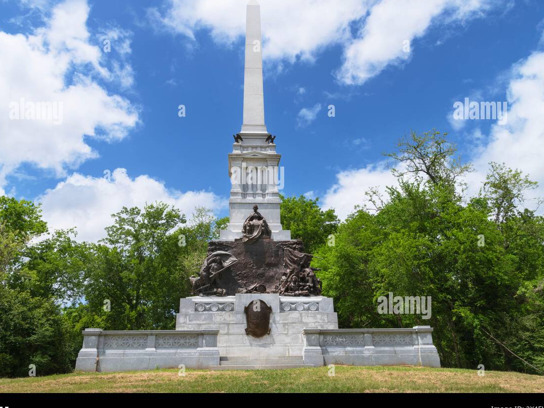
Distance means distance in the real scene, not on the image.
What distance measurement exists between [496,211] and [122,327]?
3084 cm

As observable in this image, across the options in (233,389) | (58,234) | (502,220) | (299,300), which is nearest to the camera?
(233,389)

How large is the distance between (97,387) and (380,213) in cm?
2905

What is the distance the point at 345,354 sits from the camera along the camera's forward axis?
17431 mm

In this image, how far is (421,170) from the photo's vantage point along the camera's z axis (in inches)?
1418

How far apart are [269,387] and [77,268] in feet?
106

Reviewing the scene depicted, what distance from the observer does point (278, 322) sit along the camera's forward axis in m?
20.1

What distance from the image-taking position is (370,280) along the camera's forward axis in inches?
1213

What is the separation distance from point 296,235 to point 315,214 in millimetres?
3334

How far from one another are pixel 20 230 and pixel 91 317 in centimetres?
962

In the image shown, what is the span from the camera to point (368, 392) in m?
10.5

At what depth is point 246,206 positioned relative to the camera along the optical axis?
25.3m

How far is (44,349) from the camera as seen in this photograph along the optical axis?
69.3 feet

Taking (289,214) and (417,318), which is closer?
(417,318)

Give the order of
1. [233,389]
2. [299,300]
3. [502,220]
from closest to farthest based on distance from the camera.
[233,389]
[299,300]
[502,220]

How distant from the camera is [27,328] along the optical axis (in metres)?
20.7

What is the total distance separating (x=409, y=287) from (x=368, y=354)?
10226 mm

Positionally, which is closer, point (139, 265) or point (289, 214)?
point (139, 265)

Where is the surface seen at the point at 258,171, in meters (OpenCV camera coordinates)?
(-0.79, -1.82, 26.24)

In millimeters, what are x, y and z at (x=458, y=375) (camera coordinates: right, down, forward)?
(5715, 5240, 14483)

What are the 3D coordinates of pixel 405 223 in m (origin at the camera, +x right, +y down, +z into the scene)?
(8.58, 1.27, 30.33)

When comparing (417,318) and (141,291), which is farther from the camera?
(141,291)

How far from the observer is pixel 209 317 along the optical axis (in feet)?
66.5
